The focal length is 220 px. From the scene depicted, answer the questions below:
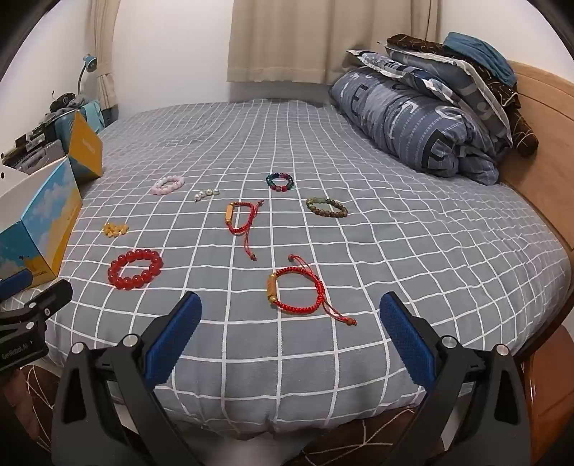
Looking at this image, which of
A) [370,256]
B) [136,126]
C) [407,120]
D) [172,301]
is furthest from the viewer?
[136,126]

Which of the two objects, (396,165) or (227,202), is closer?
(227,202)

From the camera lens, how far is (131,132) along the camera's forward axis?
2.695 feet

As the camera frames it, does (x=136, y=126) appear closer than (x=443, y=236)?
No

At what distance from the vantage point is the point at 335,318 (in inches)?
7.69

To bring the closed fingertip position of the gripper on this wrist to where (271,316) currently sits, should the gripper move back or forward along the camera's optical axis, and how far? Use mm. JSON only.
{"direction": "forward", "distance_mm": 66}

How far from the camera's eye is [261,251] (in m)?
0.27

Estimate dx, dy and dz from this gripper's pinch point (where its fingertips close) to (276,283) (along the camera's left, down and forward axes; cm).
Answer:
(1.9, 1.7, 10.0)

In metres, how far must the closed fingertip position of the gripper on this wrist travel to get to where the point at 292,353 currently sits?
0.08

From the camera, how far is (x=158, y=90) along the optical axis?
0.97m

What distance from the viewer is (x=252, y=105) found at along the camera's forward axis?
1045 millimetres

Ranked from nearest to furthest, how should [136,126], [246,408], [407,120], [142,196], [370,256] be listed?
[246,408]
[370,256]
[142,196]
[407,120]
[136,126]

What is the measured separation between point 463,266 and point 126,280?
0.45 metres

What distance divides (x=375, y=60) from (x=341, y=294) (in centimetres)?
96.9

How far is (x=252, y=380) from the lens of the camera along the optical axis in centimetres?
15.3

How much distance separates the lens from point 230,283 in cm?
22.5

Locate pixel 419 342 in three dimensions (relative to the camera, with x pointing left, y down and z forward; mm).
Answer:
(-49, 42, 68)

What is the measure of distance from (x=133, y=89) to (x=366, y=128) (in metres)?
1.43

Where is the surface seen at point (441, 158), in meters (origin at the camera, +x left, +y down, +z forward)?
(-0.386, -0.194, 0.461)

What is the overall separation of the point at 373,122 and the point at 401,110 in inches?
6.20

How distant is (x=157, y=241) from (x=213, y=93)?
3.903ft

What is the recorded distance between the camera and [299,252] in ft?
0.90

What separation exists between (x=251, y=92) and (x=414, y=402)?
1.41 m

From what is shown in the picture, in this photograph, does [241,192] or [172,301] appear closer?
[172,301]

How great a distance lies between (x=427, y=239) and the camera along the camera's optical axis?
0.986 feet

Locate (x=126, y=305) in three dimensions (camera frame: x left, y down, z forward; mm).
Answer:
(178, 78, 177)

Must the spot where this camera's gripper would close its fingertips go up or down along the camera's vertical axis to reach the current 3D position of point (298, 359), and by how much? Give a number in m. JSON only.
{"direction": "down", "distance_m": 0.071}
